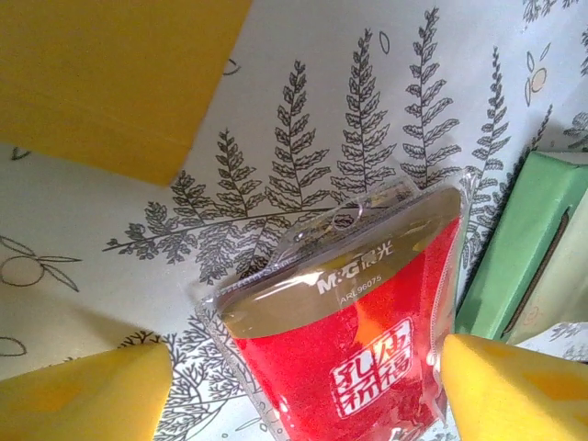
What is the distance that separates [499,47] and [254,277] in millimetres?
94

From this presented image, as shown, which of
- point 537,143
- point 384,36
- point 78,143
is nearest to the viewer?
point 78,143

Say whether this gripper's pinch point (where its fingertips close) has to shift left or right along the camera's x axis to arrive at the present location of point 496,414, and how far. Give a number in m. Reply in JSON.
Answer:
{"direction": "right", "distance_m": 0.036}

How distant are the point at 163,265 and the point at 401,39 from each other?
0.075m

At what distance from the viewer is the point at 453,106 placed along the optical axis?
0.101 meters

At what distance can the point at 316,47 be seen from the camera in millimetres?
74

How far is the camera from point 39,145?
0.058 m

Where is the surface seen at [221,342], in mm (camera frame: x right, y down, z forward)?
(-21, 33, 98)

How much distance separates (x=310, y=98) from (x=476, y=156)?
2.69 inches

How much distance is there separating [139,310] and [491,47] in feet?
0.377

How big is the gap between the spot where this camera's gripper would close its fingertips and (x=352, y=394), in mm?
48

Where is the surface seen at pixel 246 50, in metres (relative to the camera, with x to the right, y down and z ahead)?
(-0.010, -0.033, 0.068)

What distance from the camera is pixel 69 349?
3.05 inches

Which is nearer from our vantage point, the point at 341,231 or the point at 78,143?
the point at 78,143

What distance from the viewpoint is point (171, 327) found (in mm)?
88

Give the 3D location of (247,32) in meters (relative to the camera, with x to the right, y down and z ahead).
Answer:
(-0.009, -0.035, 0.066)

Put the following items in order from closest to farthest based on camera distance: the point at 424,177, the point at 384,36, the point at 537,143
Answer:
the point at 384,36 → the point at 424,177 → the point at 537,143

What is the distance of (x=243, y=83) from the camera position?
7.0 centimetres

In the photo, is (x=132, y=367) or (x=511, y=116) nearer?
(x=132, y=367)

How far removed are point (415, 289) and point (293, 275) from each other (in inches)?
1.90

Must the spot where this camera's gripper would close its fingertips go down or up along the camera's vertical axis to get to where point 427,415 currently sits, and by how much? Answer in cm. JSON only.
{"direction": "down", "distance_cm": 6.3}

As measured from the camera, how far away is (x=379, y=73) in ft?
0.277

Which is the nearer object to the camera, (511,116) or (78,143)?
(78,143)

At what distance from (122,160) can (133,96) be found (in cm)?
1.2

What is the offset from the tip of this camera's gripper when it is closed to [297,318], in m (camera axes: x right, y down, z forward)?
(-0.002, -0.008, 0.005)

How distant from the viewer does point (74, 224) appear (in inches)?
2.62

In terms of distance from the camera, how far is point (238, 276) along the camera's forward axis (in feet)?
0.298
